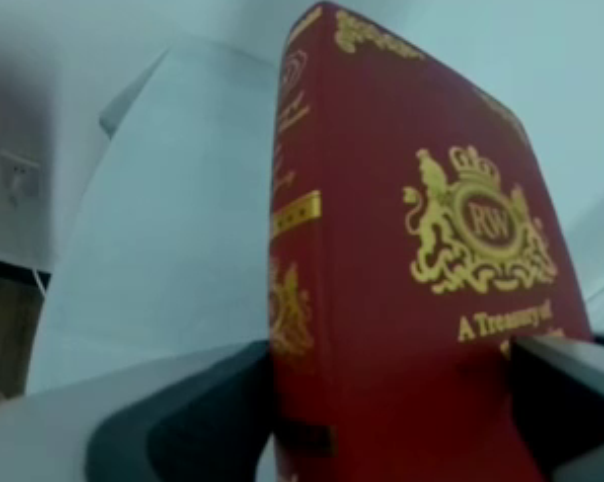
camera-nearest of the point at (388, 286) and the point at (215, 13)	the point at (388, 286)
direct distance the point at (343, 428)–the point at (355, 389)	11 mm
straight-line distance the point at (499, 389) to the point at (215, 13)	503 mm
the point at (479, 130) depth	120 mm
